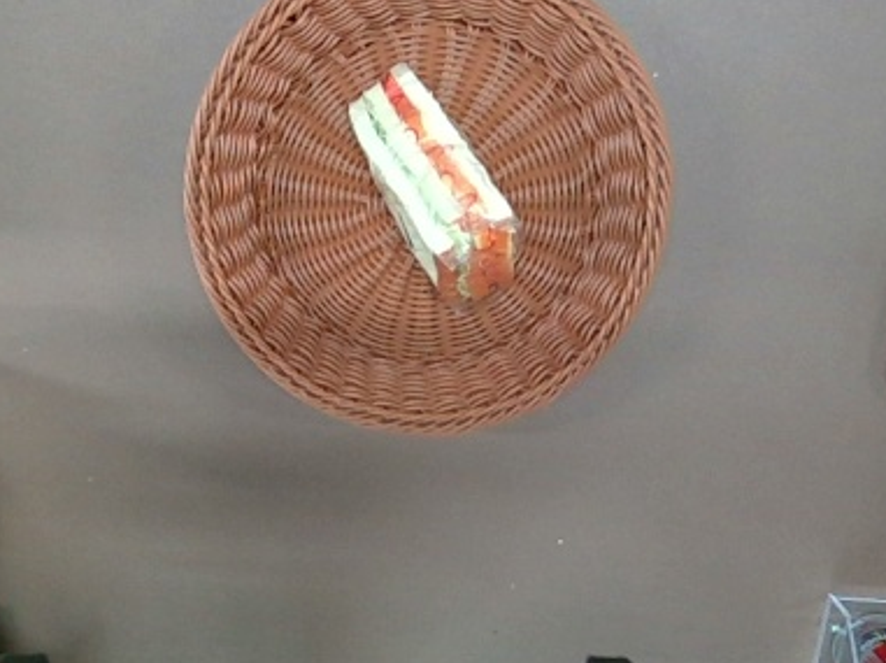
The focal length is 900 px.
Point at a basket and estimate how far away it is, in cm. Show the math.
Pixel: (270, 287)
Edges: (184, 186), (670, 186)
Apparent size = 670 - 184 = 486 px
Real size ~ 29.2 cm
Distance from the camera = focal length * real size / apparent size = 900 * 29.2 / 486 = 54.1 cm
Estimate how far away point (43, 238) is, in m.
0.62
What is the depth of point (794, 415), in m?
0.63
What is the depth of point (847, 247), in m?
0.59
